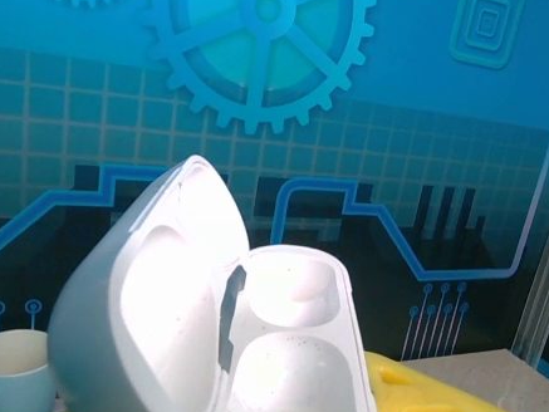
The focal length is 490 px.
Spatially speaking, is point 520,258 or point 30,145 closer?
point 30,145

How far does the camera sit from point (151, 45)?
52.3 cm

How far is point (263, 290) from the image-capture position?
90mm

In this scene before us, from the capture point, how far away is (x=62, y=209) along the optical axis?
1.757ft

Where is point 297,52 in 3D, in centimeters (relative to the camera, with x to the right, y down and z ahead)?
(2.7, -18.5, 58.8)

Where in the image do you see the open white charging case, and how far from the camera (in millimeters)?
[251,382], 67 millimeters

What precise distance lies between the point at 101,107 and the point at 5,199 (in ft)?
0.454

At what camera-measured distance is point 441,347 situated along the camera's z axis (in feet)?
2.770

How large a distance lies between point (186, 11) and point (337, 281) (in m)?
0.502

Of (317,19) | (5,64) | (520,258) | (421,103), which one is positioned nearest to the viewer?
(5,64)

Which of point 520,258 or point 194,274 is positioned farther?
point 520,258

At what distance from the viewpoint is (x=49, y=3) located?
18.71 inches

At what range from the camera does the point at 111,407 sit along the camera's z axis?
0.051 m

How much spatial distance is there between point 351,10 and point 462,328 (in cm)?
57.1

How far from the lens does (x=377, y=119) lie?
0.660 m

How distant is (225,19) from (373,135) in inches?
9.88

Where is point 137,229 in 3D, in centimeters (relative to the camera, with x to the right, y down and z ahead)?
(-1.7, 0.3, 6.2)

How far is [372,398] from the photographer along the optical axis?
0.064 metres

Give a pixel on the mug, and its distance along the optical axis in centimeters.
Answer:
[6, 401], 47.0 centimeters
